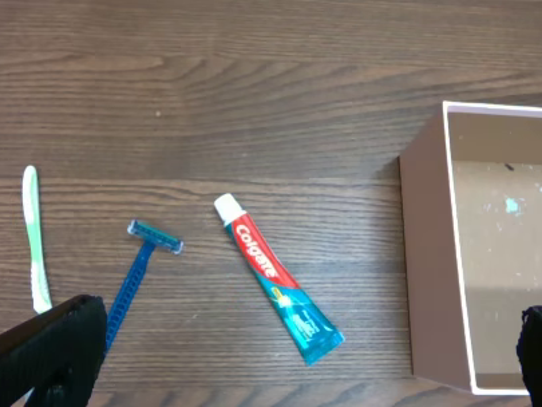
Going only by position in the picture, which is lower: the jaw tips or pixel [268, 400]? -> pixel [268, 400]
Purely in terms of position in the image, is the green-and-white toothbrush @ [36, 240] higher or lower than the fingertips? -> higher
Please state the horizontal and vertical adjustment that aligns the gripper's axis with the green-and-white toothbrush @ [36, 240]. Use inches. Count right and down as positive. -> -8.3, 4.9
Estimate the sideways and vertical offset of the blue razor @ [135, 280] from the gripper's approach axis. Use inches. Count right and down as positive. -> -5.2, 5.9
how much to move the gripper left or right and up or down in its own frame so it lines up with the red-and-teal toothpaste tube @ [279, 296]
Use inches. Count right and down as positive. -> -0.9, 6.3
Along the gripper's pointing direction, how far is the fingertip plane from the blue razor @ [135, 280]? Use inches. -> 7.4
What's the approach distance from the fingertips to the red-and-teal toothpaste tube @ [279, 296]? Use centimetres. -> 18.0
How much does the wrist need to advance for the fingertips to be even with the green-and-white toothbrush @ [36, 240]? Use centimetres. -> 20.2
